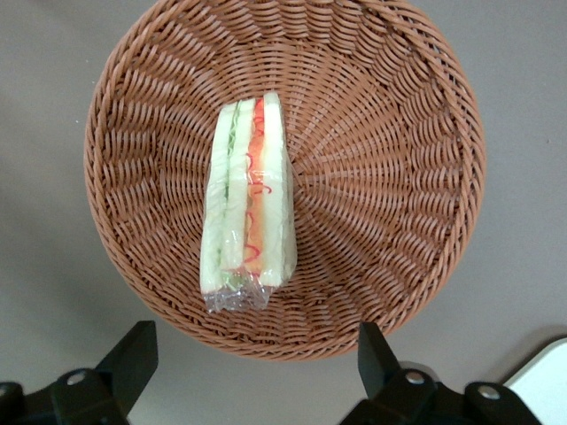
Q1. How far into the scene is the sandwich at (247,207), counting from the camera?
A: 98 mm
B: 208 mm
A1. B

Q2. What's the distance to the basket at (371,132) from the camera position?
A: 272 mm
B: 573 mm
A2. A

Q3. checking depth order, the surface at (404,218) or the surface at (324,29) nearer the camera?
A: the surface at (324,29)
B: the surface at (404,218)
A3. A

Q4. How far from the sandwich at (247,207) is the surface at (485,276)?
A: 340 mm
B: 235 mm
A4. B

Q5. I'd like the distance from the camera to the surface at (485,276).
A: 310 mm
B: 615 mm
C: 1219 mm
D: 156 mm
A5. A

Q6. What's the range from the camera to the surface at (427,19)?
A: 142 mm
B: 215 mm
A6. B

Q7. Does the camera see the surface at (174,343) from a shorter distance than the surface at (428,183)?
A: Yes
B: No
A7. B

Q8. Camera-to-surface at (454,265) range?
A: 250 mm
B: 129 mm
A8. A

